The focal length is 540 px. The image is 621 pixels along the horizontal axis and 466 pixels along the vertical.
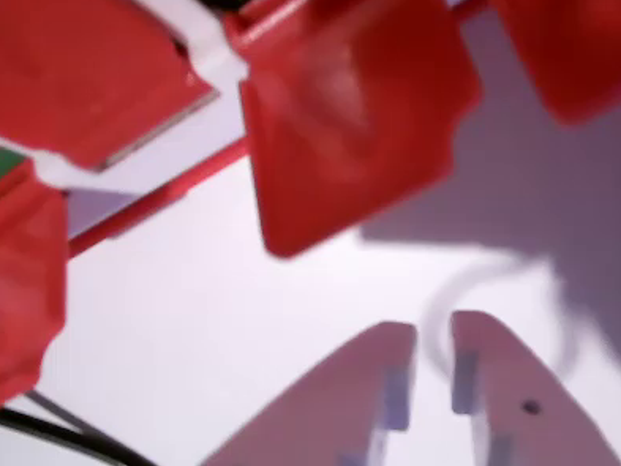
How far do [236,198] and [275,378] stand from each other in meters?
0.045

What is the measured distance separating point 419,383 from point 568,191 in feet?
0.173

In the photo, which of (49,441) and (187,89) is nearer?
(187,89)

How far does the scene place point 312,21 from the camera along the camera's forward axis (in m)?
0.070

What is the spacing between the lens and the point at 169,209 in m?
0.113

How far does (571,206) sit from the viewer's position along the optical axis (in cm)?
9.3

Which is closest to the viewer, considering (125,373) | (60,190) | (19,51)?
(19,51)

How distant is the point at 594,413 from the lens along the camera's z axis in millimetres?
112

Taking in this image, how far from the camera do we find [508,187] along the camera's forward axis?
0.310ft

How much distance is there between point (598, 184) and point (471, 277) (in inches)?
1.12

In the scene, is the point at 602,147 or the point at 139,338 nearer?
the point at 602,147

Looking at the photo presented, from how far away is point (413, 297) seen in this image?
109 mm

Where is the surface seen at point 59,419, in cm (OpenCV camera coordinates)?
(-6.3, 4.8, 14.7)

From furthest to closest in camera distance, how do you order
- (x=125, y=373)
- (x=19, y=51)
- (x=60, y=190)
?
(x=125, y=373) > (x=60, y=190) > (x=19, y=51)

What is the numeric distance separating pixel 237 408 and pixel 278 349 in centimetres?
2.2

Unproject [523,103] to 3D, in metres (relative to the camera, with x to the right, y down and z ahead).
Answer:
(0.035, -0.022, 0.088)

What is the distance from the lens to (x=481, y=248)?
0.330 ft

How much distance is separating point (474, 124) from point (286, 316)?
56 mm

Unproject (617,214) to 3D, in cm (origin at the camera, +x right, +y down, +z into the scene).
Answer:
(5.4, -0.4, 9.2)

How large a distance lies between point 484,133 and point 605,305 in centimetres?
4.3

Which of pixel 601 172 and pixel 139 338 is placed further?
pixel 139 338

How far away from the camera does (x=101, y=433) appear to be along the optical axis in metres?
0.147

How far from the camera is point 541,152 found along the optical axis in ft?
0.297
